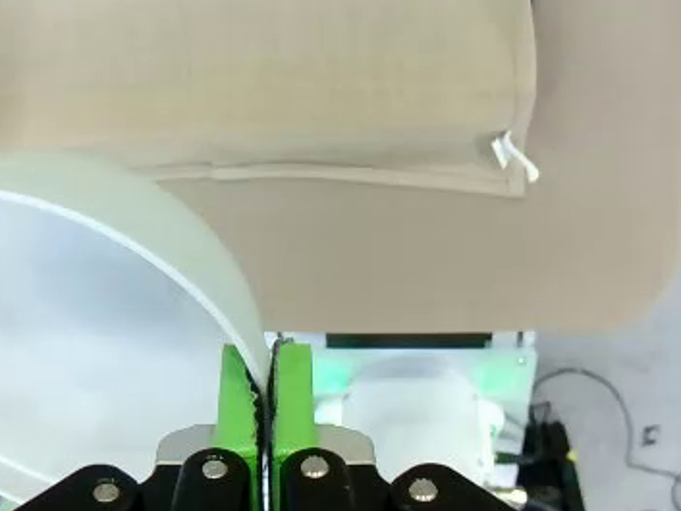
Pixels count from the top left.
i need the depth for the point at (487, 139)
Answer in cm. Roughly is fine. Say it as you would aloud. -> Forty-two centimetres.
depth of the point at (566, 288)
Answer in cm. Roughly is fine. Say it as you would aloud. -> Forty-seven centimetres.
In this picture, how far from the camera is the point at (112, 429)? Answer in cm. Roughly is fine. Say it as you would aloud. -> Nineteen centimetres.
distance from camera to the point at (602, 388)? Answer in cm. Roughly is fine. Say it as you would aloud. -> One hundred sixty-seven centimetres.
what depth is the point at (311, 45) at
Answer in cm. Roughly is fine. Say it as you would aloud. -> Thirty-nine centimetres.
